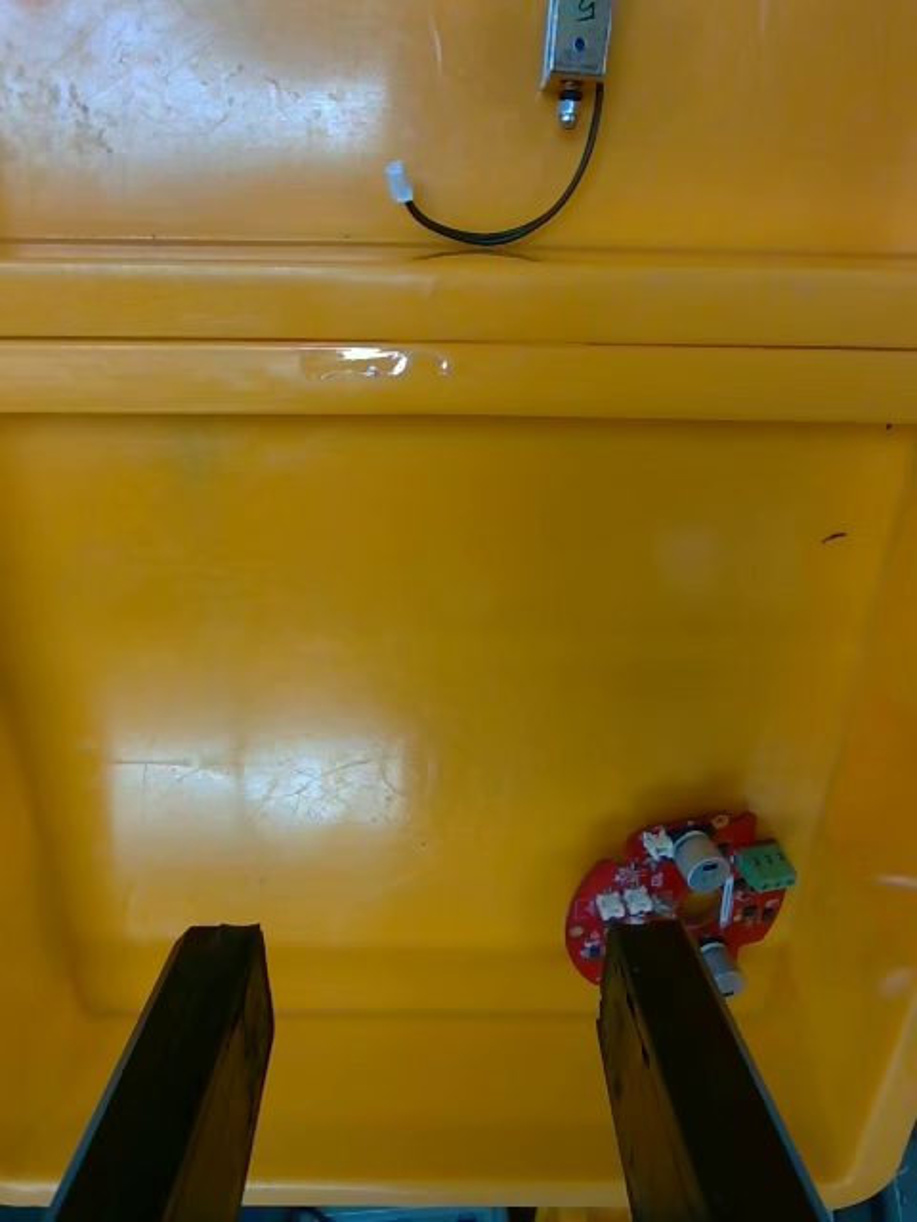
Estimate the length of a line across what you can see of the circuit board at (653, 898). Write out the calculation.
Physical size ≈ 8.6 cm
Edges: (568, 915), (793, 872)
Size in the image = √((793 - 568)² + (915 - 872)²) = 229 px
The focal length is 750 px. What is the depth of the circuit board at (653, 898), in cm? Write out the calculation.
Distance from the camera = focal length · physical size / size in the image = 750 · 8.6 / 229 = 28.2 cm
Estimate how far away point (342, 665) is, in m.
0.259
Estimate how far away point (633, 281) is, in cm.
15.1
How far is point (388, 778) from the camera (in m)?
0.277
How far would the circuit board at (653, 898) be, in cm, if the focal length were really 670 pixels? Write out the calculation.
Distance from the camera = focal length · physical size / size in the image = 670 · 8.6 / 229 = 25.2 cm
